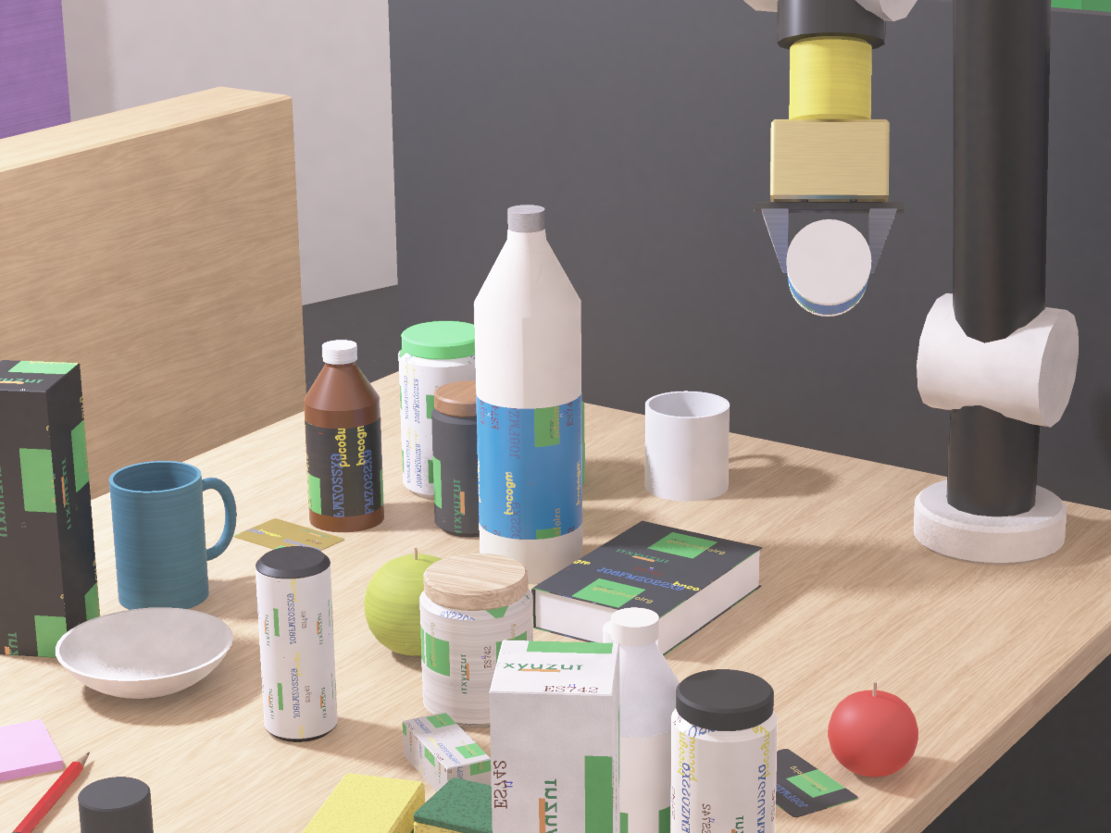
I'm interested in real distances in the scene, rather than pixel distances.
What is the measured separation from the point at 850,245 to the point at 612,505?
605 millimetres

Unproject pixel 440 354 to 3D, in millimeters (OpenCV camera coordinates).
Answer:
(-104, -56, 2072)

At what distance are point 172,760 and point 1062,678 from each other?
675mm

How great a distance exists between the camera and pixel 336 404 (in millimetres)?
2010

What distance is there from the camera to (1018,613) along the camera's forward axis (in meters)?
1.864

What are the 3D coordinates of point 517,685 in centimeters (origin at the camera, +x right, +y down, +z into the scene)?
(-2.1, 15.0, 128.2)

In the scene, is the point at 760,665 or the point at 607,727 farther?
the point at 760,665

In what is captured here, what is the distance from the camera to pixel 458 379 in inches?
81.86

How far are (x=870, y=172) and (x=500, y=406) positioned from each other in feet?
1.386

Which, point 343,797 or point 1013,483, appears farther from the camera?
point 1013,483

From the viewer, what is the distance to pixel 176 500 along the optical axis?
1.855 metres

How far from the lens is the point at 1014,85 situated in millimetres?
1825

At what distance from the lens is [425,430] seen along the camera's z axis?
6.876 feet

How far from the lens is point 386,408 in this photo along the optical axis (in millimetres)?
2369

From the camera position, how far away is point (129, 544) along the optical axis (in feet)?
6.123

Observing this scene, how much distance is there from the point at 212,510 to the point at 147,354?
38.87 inches

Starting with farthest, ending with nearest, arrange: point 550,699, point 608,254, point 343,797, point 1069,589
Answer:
point 608,254 → point 1069,589 → point 343,797 → point 550,699
